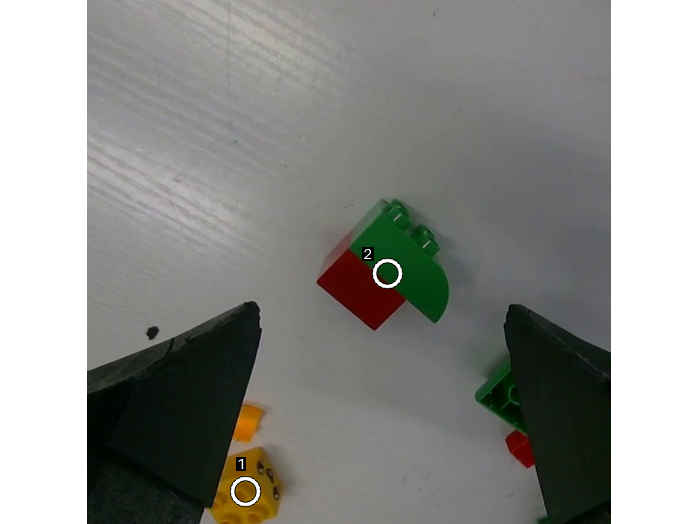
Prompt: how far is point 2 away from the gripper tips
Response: 2.3 cm

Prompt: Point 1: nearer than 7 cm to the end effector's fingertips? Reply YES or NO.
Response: NO

